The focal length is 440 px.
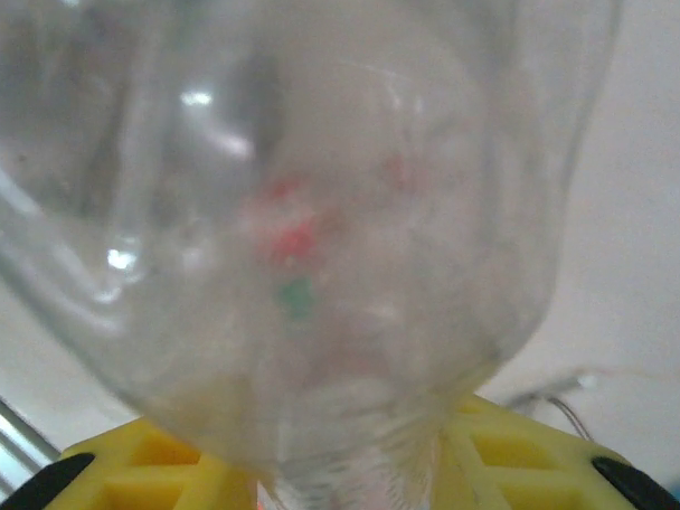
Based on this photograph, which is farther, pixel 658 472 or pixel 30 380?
pixel 30 380

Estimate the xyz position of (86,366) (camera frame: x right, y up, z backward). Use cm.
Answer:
(-22.5, -9.9, -38.7)

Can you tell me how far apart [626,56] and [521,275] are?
0.192 m

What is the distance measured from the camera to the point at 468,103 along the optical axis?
1.115ft

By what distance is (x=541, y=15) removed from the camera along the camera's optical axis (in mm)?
329

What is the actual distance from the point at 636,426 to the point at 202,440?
332mm

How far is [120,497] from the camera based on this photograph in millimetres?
60

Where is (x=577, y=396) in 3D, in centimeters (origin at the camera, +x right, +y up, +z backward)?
(16.7, -10.0, -31.0)

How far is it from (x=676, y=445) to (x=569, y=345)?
0.089 m

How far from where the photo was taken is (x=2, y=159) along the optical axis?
1.165 feet

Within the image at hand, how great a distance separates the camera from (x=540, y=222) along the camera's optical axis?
0.335m

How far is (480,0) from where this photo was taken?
0.329 meters

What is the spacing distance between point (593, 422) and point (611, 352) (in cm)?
5.0

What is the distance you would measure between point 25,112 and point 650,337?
0.505 meters

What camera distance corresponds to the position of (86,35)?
346 mm

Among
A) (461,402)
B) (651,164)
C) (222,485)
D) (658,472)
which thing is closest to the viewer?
(222,485)

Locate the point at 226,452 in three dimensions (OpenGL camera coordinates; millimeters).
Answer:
(-17, -30, -67)

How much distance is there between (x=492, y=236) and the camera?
33.8 cm

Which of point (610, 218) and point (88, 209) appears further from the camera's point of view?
point (88, 209)

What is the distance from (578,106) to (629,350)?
18.6 cm

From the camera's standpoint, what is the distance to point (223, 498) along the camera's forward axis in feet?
0.204

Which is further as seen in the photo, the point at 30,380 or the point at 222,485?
the point at 30,380

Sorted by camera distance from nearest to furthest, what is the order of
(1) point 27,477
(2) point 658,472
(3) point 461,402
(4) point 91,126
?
(3) point 461,402 → (2) point 658,472 → (4) point 91,126 → (1) point 27,477
